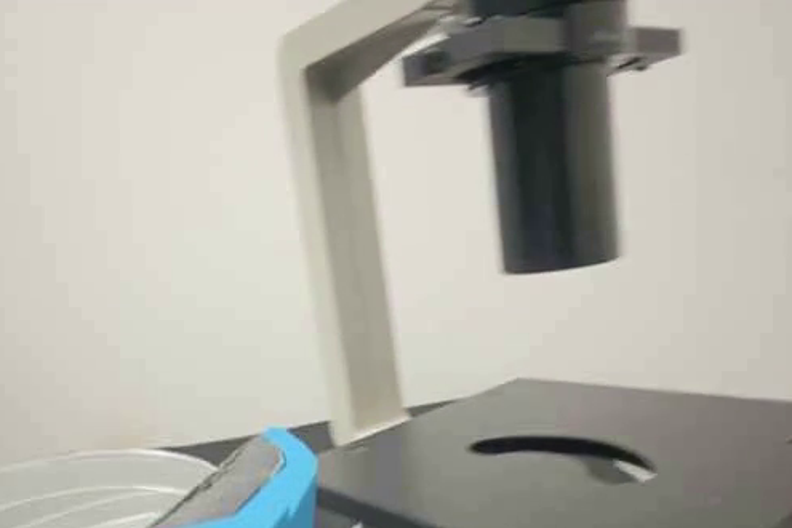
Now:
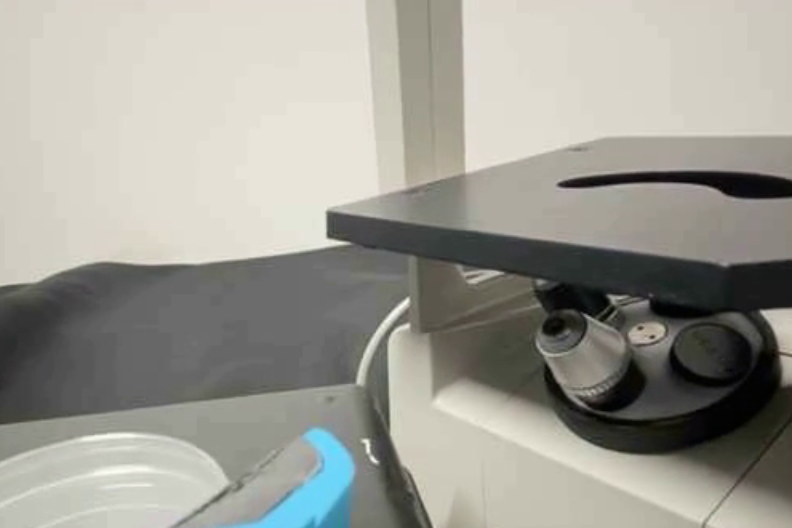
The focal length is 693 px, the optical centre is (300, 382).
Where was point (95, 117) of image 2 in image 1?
[91, 316]
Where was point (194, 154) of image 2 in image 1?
[181, 344]
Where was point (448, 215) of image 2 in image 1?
[377, 485]
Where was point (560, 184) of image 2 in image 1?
[471, 448]
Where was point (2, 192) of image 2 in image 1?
[2, 384]
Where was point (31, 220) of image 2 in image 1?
[28, 408]
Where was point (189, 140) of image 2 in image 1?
[177, 332]
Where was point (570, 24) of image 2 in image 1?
hidden
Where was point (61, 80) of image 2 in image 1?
[61, 286]
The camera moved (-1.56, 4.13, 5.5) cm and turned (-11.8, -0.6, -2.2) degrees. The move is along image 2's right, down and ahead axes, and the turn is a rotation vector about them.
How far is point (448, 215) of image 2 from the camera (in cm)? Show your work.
Same point in image 1: (377, 485)
Lens distortion: small
Corrected for the turn = (377, 485) rotated by (11.8, 0.6, 2.2) degrees = (382, 345)
Parallax in y = 345 − 215 = 130 px
Pixels from centre = 345 − 382 = -37 px
Depth = (focal length × move down − pixels from centre × move ahead) / parallax = (693 × 4.13 − (-37) × 5.5) / 130 = (2862.09 − (-203.5)) / 130 = 3065.59 / 130 = 23.6 cm
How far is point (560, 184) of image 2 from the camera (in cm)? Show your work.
Same point in image 1: (471, 448)
Lens distortion: small
Corrected for the turn = (471, 448) rotated by (11.8, 0.6, 2.2) degrees = (479, 311)
Parallax in y = 311 − 184 = 127 px
Pixels from centre = 311 − 382 = -71 px
Depth = (focal length × move down − pixels from centre × move ahead) / parallax = (693 × 4.13 − (-71) × 5.5) / 127 = (2862.09 − (-390.5)) / 127 = 3252.59 / 127 = 25.6 cm
